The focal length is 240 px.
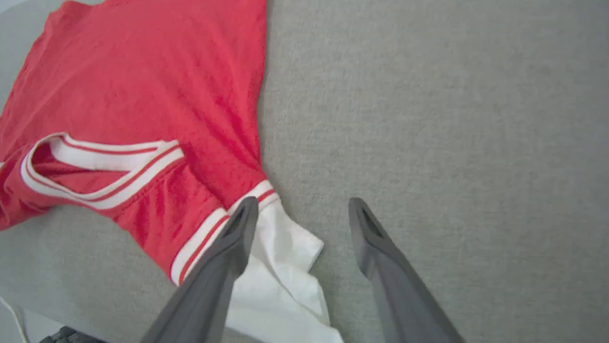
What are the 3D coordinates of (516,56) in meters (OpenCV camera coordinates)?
(0.175, -0.095, 0.194)

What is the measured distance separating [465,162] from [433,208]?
0.041 meters

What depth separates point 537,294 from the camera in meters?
0.137

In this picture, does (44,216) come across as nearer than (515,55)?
No

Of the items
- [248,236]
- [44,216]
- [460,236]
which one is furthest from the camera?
[44,216]

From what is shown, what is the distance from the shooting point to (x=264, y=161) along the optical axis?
0.621 ft

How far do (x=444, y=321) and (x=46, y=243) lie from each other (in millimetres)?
315

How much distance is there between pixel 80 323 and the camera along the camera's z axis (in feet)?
0.643

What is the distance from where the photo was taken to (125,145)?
0.208 m

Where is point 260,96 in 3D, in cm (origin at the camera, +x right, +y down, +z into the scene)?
(-3.9, -6.5, 21.0)

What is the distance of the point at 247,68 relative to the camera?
0.220 m

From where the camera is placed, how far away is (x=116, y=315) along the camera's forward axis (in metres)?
0.190

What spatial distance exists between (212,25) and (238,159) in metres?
0.169

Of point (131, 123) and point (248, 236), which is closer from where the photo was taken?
point (248, 236)

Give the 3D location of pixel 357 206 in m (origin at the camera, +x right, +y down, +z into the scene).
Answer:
(0.021, 0.014, 0.100)

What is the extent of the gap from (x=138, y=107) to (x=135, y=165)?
0.063 m

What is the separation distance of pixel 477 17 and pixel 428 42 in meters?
0.058

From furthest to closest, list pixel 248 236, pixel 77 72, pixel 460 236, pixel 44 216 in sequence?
pixel 77 72 → pixel 44 216 → pixel 460 236 → pixel 248 236

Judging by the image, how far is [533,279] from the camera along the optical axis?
0.458ft

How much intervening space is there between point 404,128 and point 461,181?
5.3 cm

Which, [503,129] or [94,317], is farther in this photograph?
[94,317]

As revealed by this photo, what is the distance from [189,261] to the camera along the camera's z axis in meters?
0.148

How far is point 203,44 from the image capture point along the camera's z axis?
9.58 inches
